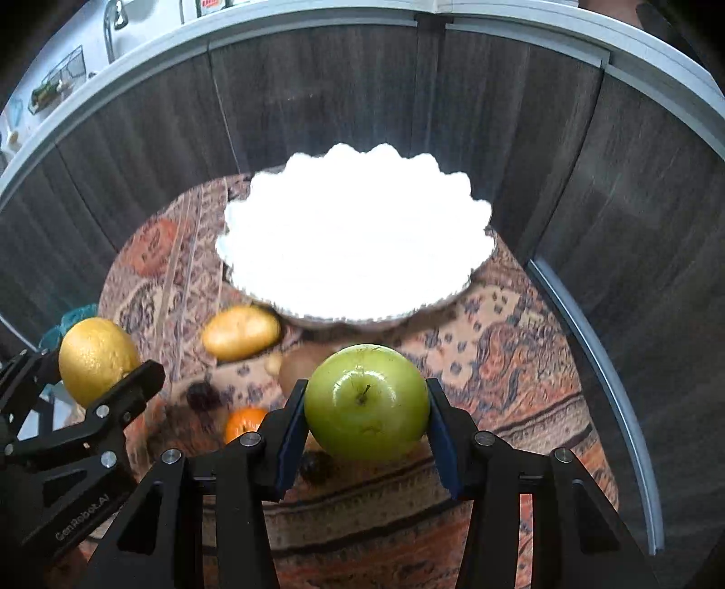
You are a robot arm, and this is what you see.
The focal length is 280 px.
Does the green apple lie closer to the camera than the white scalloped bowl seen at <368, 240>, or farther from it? closer
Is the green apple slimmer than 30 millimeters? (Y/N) N
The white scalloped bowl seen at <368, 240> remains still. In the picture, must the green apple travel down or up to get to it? up
